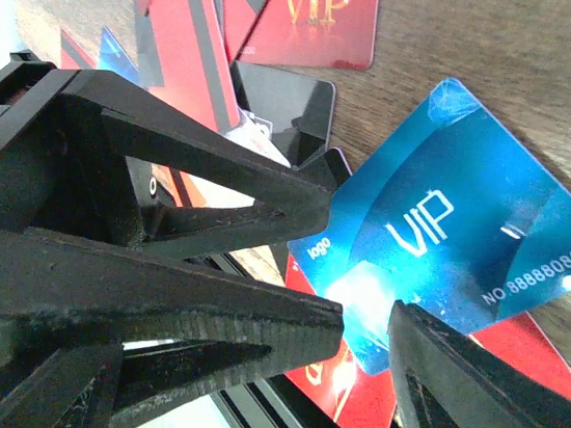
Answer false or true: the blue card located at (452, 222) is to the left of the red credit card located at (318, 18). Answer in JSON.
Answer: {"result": "false"}
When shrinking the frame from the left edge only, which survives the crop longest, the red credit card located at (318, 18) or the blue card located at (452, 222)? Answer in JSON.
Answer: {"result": "the blue card"}
